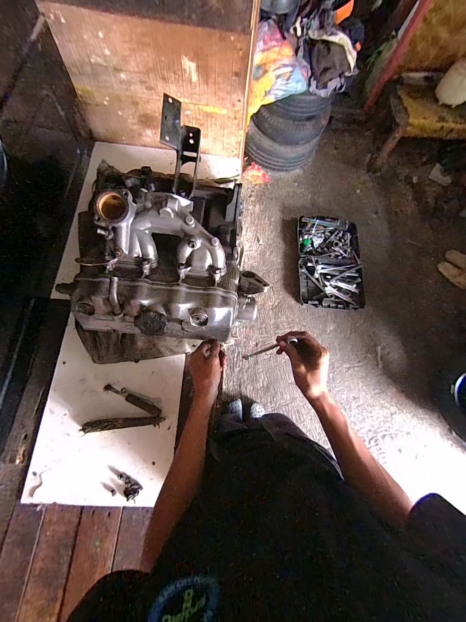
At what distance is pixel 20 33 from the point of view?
53.8cm

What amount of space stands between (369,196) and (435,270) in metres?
0.683

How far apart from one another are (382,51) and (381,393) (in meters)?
2.406

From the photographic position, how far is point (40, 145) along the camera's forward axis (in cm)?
63.4

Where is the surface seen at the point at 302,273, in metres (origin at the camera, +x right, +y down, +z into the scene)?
(0.443, -0.236, 1.533)

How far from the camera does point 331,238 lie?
1595 mm

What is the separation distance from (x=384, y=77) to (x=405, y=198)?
0.800 meters

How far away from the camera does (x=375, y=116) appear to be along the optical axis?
1.742 m

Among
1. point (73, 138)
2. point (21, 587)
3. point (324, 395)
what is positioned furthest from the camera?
point (73, 138)

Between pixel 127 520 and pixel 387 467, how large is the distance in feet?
4.296

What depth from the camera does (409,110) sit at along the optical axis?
5.030 ft

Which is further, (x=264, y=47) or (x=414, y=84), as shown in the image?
(x=414, y=84)

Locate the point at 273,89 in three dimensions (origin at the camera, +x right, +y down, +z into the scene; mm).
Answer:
(219, -1179, 1291)

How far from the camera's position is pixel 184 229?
1.559ft

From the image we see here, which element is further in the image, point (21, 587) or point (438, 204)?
point (438, 204)

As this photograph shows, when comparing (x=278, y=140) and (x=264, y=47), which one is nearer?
(x=264, y=47)

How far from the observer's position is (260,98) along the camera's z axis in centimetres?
132.9

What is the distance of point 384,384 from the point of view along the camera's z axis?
4.561 feet

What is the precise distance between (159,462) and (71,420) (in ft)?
0.856

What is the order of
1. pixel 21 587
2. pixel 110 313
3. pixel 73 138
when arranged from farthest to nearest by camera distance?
pixel 73 138 → pixel 21 587 → pixel 110 313

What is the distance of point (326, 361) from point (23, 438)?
0.781 meters

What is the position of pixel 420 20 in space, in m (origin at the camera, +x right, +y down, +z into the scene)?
(1.100, -1.699, 1.418)

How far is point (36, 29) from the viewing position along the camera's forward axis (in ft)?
1.899
